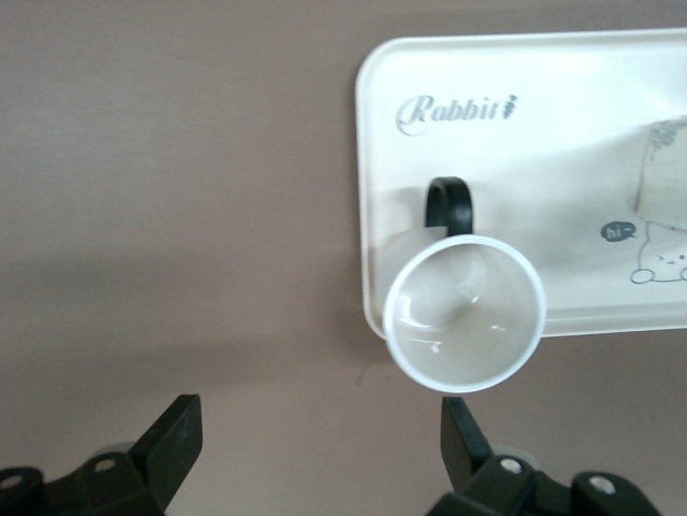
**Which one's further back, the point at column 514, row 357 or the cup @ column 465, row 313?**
That's the cup @ column 465, row 313.

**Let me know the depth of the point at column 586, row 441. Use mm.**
Depth: 363 mm.

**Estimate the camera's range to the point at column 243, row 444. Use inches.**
13.7 in.

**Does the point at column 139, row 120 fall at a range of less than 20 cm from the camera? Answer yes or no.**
no

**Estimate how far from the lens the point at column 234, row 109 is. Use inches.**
Looks like 11.5 in.

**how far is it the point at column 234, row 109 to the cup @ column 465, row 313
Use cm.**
About 23.1 cm, straight-line.

